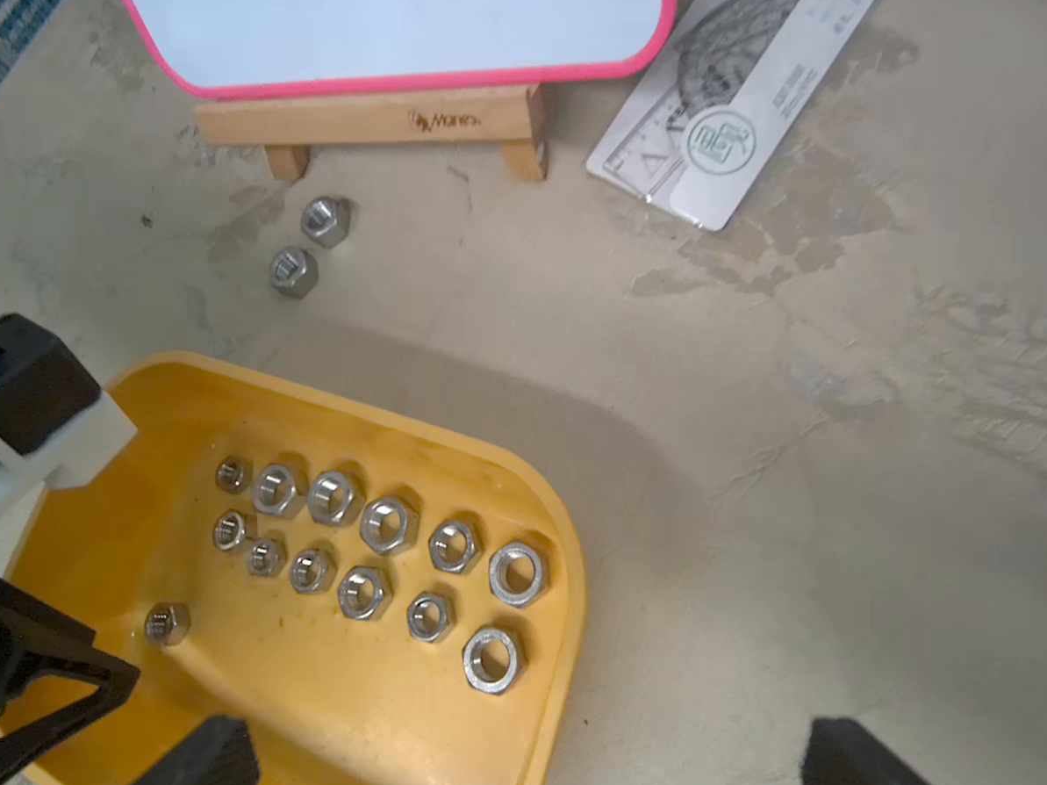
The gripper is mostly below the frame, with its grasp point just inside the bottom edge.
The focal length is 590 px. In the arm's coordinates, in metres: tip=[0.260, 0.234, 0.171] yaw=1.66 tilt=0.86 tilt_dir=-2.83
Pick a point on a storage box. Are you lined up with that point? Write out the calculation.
Storage box: at (388, 746)
Going straight down, the gripper lands at: (626, 705)
Offset right in the image ≈ -0.103 m
Offset up in the image ≈ -0.018 m
Image right, in the arm's axes = (cos(yaw), sin(yaw)) = (cos(1.66), sin(1.66)) = (-0.089, 0.996)
Image up, in the arm's axes = (-sin(yaw), cos(yaw)) = (-0.996, -0.089)
Move = offset right × image right + offset up × image up = -0.103 × (-0.089, 0.996) + (-0.018) × (-0.996, -0.089) = (0.027, -0.101) m
Target = tip + move = (0.260, 0.234) + (0.027, -0.101) = (0.287, 0.133) m
Length of the move = √(0.027² + (-0.101)²) = 0.105 m
Lined up (within 0.02 m)? 0.105 ≥ 0.02, so no
